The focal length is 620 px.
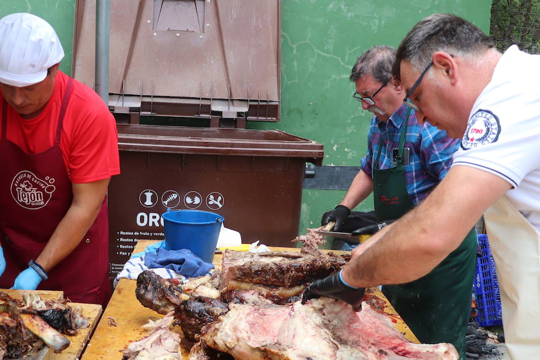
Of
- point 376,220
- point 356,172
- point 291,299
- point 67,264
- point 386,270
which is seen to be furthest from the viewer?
point 356,172

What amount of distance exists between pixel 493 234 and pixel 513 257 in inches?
4.3

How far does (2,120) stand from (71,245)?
72cm

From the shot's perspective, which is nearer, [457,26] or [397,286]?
[457,26]

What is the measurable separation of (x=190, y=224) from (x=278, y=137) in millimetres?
2101

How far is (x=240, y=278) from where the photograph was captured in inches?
108

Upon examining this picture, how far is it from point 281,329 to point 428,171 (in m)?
1.70

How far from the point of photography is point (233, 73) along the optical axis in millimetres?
5428

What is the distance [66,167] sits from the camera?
308cm

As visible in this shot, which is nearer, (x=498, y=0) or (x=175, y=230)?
(x=175, y=230)

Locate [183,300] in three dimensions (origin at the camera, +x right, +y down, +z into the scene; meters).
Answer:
(-0.34, 0.48, 2.43)

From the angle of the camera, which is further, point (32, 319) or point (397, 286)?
point (397, 286)

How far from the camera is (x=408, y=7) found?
5947mm

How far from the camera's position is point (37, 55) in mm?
2738

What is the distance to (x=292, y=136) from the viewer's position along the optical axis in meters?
5.02

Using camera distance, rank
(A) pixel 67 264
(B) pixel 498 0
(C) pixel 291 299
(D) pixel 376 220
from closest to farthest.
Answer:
(C) pixel 291 299, (A) pixel 67 264, (D) pixel 376 220, (B) pixel 498 0

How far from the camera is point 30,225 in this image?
10.5 feet

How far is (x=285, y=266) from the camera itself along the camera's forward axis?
2716 millimetres

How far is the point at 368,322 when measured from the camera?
2.41m

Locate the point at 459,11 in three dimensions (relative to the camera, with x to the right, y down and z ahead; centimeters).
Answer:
(174, -155, 605)

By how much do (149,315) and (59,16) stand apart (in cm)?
372

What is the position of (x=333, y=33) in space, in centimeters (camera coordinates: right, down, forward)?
(58, -134, 589)

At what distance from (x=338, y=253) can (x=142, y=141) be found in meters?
1.62
